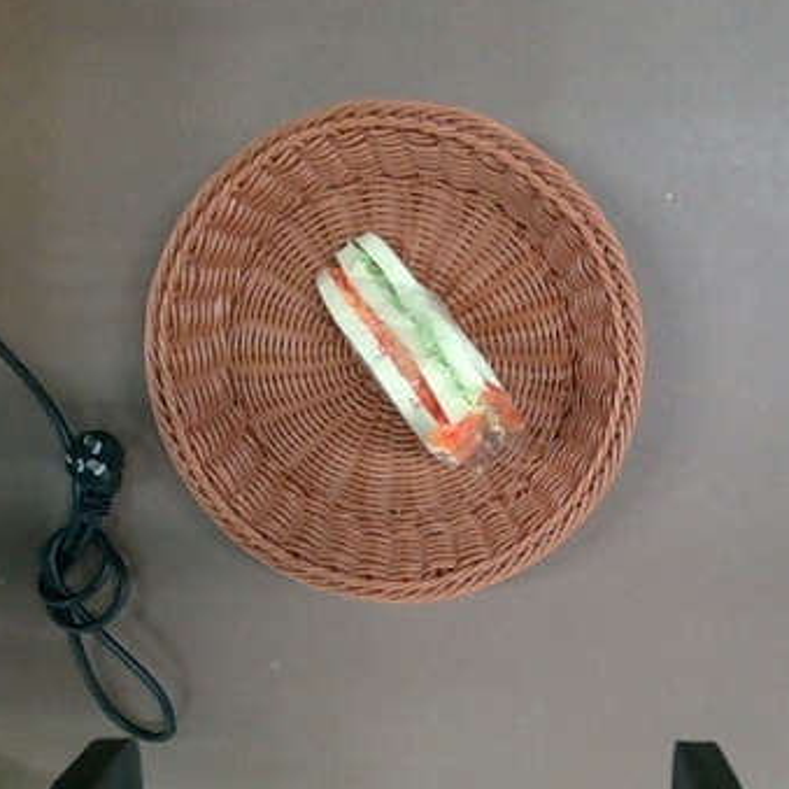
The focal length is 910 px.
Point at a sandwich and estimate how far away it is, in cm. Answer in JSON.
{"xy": [420, 350], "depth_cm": 48.1}
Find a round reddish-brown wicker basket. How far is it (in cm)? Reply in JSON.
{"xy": [243, 457], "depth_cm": 57.3}
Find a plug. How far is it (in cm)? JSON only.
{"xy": [96, 457], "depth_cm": 57.5}
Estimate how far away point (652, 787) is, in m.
0.65
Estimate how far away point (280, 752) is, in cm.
65.2
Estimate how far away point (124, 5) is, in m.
0.54
